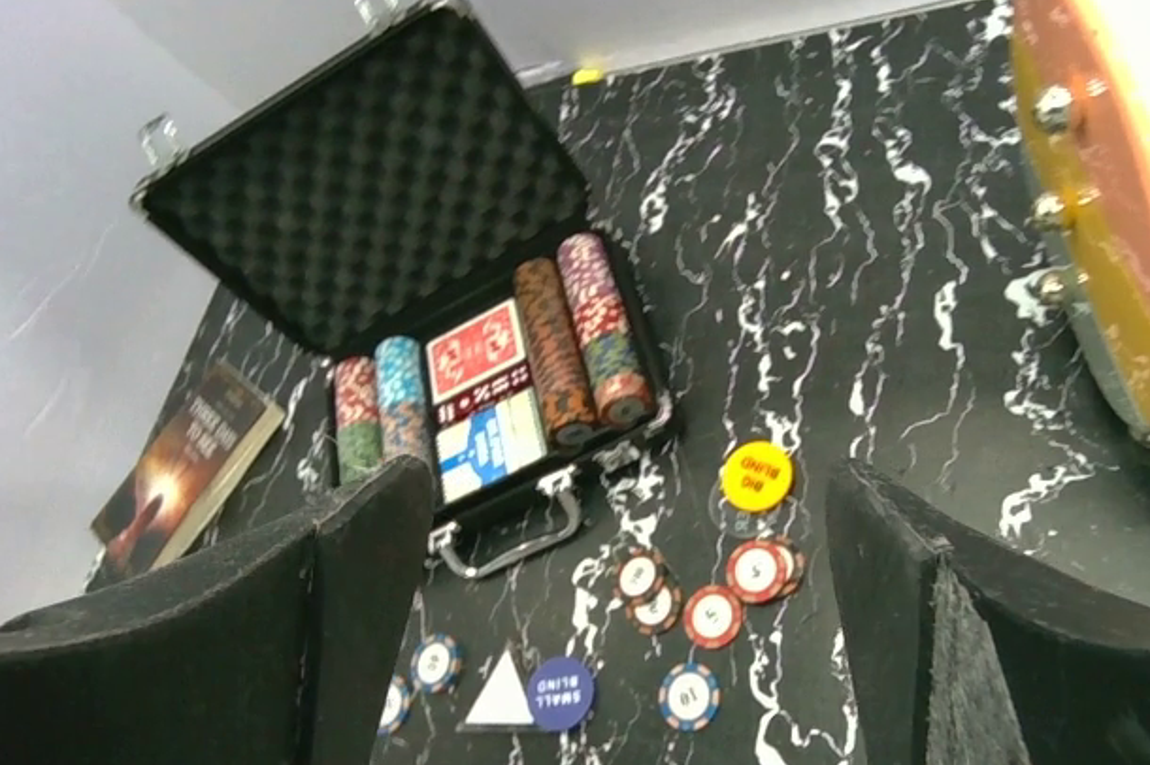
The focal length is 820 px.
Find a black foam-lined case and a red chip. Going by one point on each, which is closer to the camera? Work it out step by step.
Black foam-lined case: pixel (366, 202), depth ≈ 64.9 cm
Red chip: pixel (755, 569), depth ≈ 52.1 cm
Comparison: 52.1 < 64.9
Closer: red chip
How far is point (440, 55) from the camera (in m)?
0.579
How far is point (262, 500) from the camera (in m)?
0.751
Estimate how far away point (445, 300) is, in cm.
71.1
